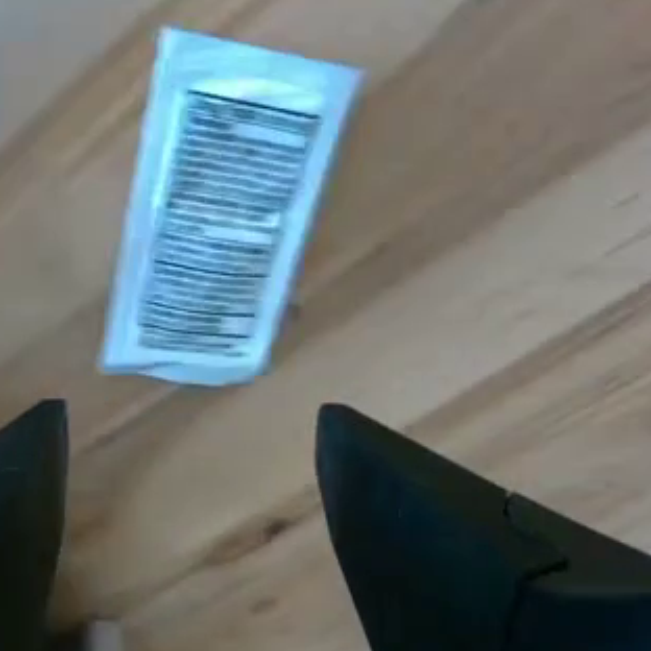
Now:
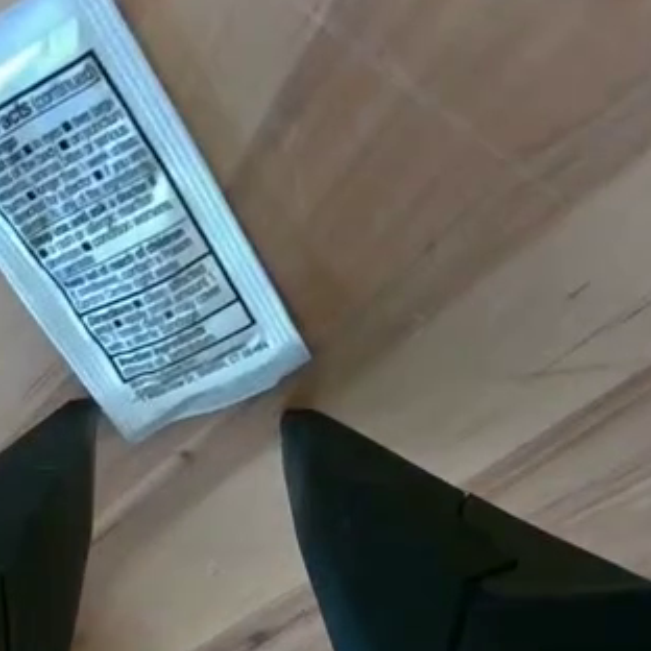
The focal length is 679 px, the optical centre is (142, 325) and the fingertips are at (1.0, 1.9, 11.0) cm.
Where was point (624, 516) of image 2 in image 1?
[596, 425]
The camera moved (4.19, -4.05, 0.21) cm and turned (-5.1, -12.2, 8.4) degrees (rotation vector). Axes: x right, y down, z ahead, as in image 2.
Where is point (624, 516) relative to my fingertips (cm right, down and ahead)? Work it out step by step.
In image 1: (596, 425)
Lens distortion: small
With the camera's turn undone = (596, 425) rotated by (5.1, 12.2, -8.4) degrees = (848, 286)
Shift in y = 286 − 516 = -230 px
Pixels from centre = 286 − 325 = -39 px
Depth = (focal length × move down − pixels from centre × move ahead) / shift = (679 × (-4.05) − (-39) × 0.21) / (-230) = (-2749.95 − (-8.19)) / (-230) = -2741.76 / (-230) = 11.9 cm
Right of the camera ≈ 8.6 cm
Down from the camera ≈ 3.4 cm
From the fingertips = (right, down, depth) − fingertips = (8.6, 3.4, 11.9) − (1.0, 1.9, 11.0) = (7.6, 1.5, 0.9) cm
Between the fingers? no
